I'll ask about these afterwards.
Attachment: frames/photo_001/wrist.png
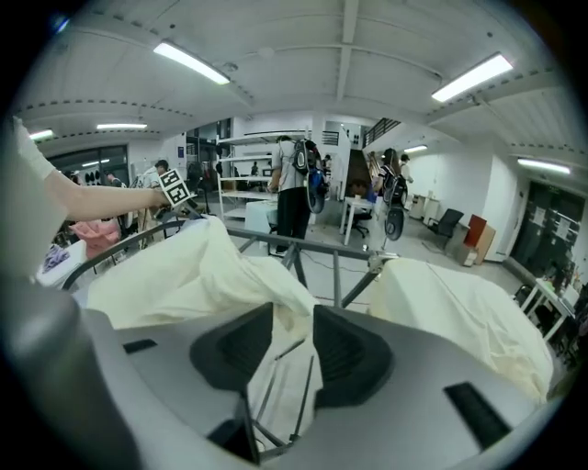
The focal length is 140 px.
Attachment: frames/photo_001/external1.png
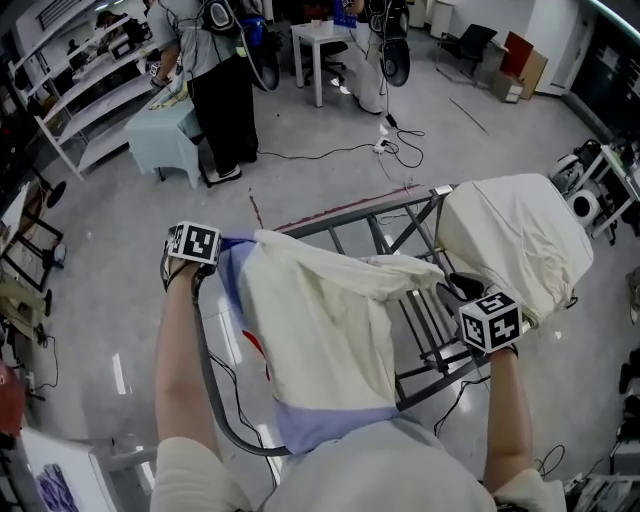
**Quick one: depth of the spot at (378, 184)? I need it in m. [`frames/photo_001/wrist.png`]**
1.68

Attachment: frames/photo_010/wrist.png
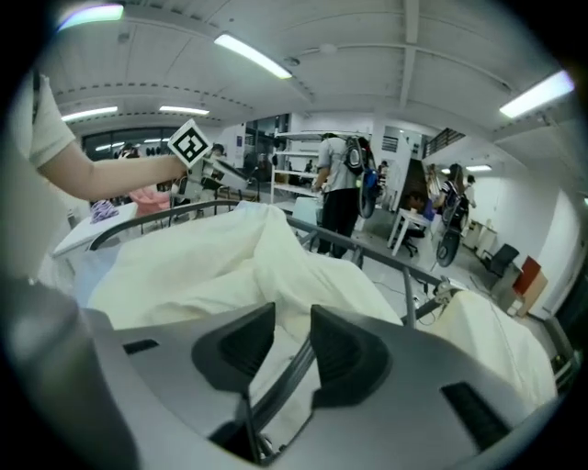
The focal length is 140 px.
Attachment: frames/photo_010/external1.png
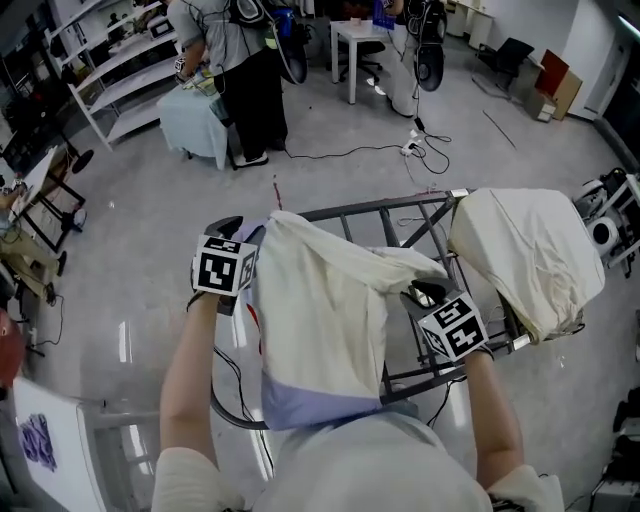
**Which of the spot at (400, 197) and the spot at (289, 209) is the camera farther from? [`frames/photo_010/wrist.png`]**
spot at (400, 197)

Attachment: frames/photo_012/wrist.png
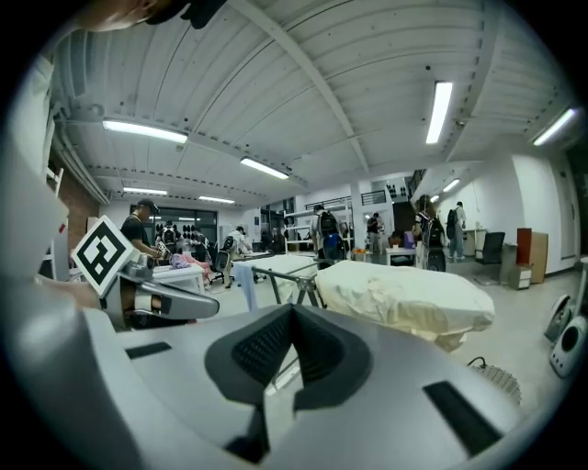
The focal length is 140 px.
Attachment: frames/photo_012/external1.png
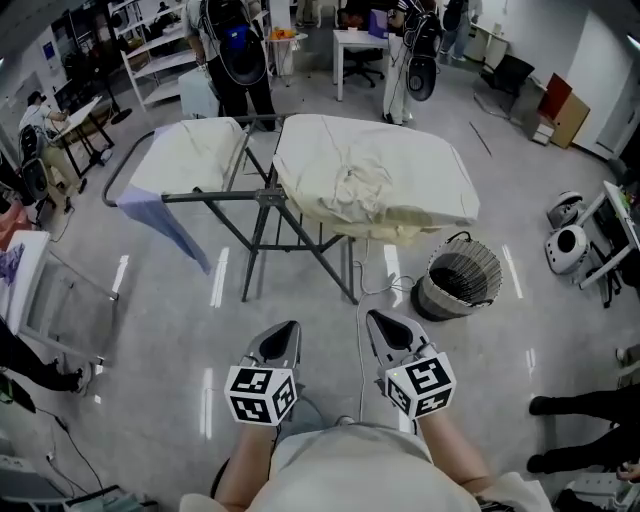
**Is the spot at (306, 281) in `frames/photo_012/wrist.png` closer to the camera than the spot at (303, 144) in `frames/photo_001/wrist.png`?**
Yes.

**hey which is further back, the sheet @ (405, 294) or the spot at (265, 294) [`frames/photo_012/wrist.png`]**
spot at (265, 294)

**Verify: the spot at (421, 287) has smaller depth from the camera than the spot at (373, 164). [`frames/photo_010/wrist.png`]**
No.

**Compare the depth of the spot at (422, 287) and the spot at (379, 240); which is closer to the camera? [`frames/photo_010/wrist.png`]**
spot at (422, 287)

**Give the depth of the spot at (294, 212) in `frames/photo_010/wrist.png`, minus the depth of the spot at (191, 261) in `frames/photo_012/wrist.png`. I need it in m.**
-0.95

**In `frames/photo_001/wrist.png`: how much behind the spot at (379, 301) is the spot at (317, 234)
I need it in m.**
2.35

